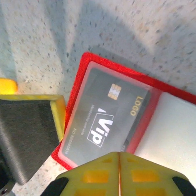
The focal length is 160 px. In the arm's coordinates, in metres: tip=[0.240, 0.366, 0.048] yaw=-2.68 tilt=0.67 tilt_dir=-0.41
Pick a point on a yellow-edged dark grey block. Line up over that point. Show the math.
Yellow-edged dark grey block: at (26, 131)
Where the gripper would land: (138, 147)
Error right in the picture ≈ -0.054 m
Error up in the picture ≈ 0.016 m
Picture right, in the arm's axes = (cos(yaw), sin(yaw)) = (cos(-2.68), sin(-2.68)) = (-0.895, -0.445)
Picture up, in the arm's axes = (-sin(yaw), cos(yaw)) = (0.445, -0.895)
Move = error right × picture right + error up × picture up = -0.054 × (-0.895, -0.445) + 0.016 × (0.445, -0.895) = (0.055, 0.010) m
Target = tip + move = (0.240, 0.366) + (0.055, 0.010) = (0.295, 0.376) m
Length of the move = √(0.055² + 0.010²) = 0.056 m
Already lined up (within 0.02 m)? 0.056 ≥ 0.02, so no
